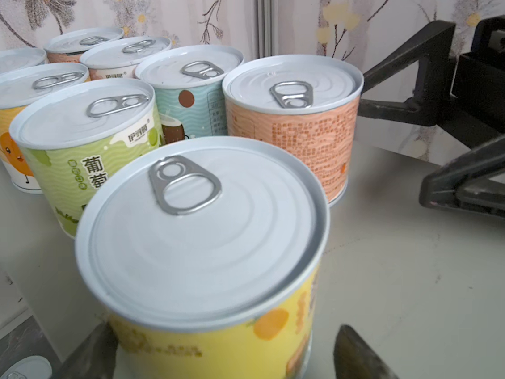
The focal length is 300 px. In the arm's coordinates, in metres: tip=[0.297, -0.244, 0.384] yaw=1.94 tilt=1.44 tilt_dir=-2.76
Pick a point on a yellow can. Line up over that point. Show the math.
Yellow can: at (201, 238)
Where the gripper would land: (222, 336)
Offset right in the image ≈ -0.003 m
Offset up in the image ≈ 0.010 m
Image right, in the arm's axes = (cos(yaw), sin(yaw)) = (cos(1.94), sin(1.94)) = (-0.361, 0.933)
Image up, in the arm's axes = (-sin(yaw), cos(yaw)) = (-0.933, -0.361)
Move = offset right × image right + offset up × image up = -0.003 × (-0.361, 0.933) + 0.010 × (-0.933, -0.361) = (-0.008, -0.006) m
Goal = tip + move = (0.297, -0.244) + (-0.008, -0.006) = (0.289, -0.250) m
Length of the move = √((-0.008)² + (-0.006)²) = 0.010 m
Lined up before moving (within 0.02 m)? 0.010 < 0.02, so yes
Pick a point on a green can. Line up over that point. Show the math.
Green can: at (91, 127)
Where the gripper would land: (222, 336)
Offset right in the image ≈ -0.060 m
Offset up in the image ≈ 0.083 m
Image right, in the arm's axes = (cos(yaw), sin(yaw)) = (cos(1.94), sin(1.94)) = (-0.361, 0.933)
Image up, in the arm's axes = (-sin(yaw), cos(yaw)) = (-0.933, -0.361)
Move = offset right × image right + offset up × image up = -0.060 × (-0.361, 0.933) + 0.083 × (-0.933, -0.361) = (-0.056, -0.086) m
Goal = tip + move = (0.297, -0.244) + (-0.056, -0.086) = (0.241, -0.330) m
Length of the move = √((-0.056)² + (-0.086)²) = 0.103 m
Lined up before moving (within 0.02 m)? 0.103 ≥ 0.02, so no
